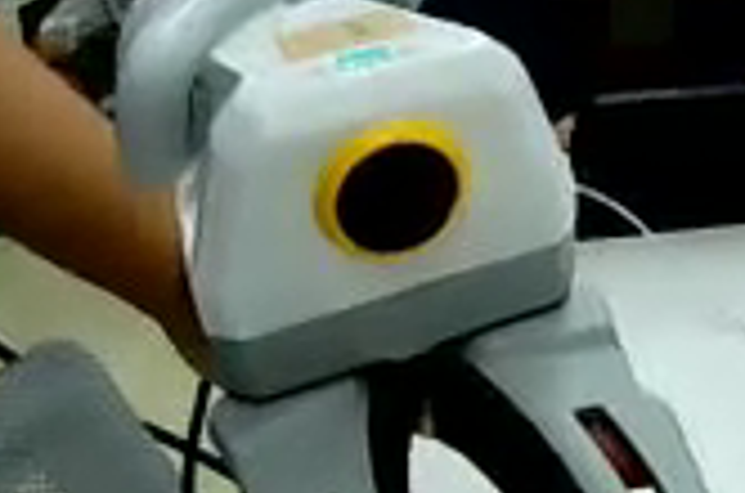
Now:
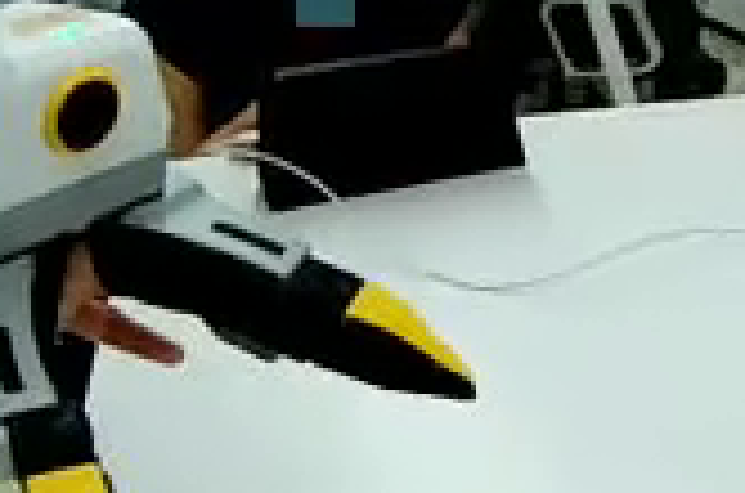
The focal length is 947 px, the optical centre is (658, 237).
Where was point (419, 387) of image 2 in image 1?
moved
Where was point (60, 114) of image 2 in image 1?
moved
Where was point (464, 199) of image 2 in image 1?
out of view
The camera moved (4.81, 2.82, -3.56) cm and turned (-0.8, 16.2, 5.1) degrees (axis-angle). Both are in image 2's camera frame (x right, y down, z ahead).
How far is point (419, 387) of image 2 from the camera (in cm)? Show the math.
Match in image 1: it moved, so can't triangulate
Depth ≈ 28.3 cm
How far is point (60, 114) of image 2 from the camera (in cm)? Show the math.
Match in image 1: it moved, so can't triangulate
Depth ≈ 22.5 cm
